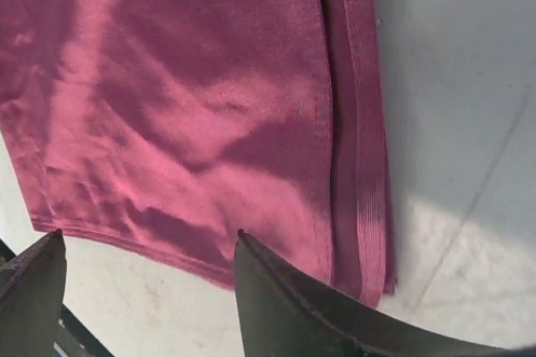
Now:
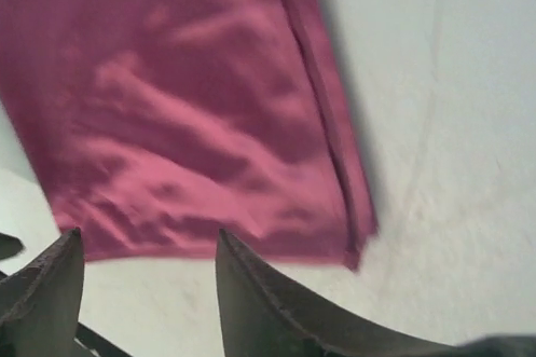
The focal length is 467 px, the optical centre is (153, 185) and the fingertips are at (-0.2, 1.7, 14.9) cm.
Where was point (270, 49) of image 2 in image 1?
out of view
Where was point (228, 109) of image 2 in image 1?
[213, 79]
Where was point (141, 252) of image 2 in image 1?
[101, 236]
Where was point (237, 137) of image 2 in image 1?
[221, 119]
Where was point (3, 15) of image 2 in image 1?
out of view
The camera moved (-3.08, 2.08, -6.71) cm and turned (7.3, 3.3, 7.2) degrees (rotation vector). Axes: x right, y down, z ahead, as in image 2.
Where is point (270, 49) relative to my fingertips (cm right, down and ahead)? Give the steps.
Match in image 1: out of view, so can't triangulate
Depth by eye ≈ 21.9 cm
Right of the camera = (x - centre x) × depth / focal length = (270 - 153) × 21.9 / 467 = 5.5 cm
Down from the camera = (y - centre y) × depth / focal length = (49 - 185) × 21.9 / 467 = -6.4 cm
From the fingertips = (right, down, depth) - fingertips = (5.5, -6.4, 21.9) - (-0.2, 1.7, 14.9) = (5.7, -8.1, 7.0) cm
Between the fingers? no
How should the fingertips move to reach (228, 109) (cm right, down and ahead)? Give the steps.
Match in image 1: (213, 79)
Lens distortion: small
Corrected for the turn = (213, 79) rotated by (-7.3, -3.3, -7.2) degrees = (175, 136)
Disparity in x = 175 - 228 = -53 px
Pixels from centre = 175 - 153 = 22 px
Depth = (focal length × move right - pixels from centre × move ahead) / disparity = (467 × (-3.08) - 22 × (-6.71)) / (-53) = (-1438.36 - (-147.62)) / (-53) = -1290.74 / (-53) = 24.4 cm
Right of the camera = (x - centre x) × depth / focal length = (228 - 153) × 24.4 / 467 = 3.9 cm
Down from the camera = (y - centre y) × depth / focal length = (109 - 185) × 24.4 / 467 = -4.0 cm
From the fingertips = (right, down, depth) - fingertips = (3.9, -4.0, 24.4) - (-0.2, 1.7, 14.9) = (4.1, -5.7, 9.5) cm
Between the fingers? no
